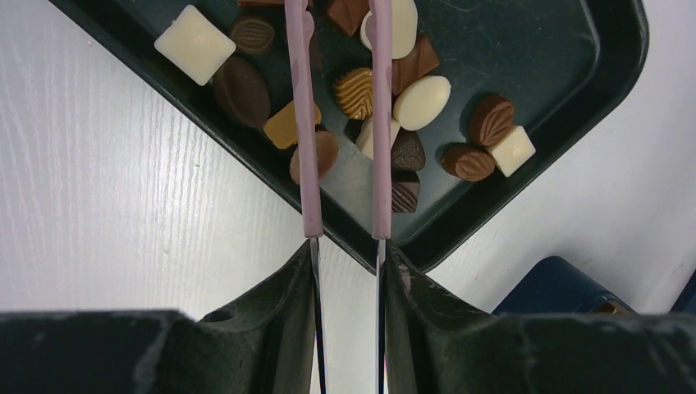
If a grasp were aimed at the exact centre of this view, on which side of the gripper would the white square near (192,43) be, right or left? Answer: left
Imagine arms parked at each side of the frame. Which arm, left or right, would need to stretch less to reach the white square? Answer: left
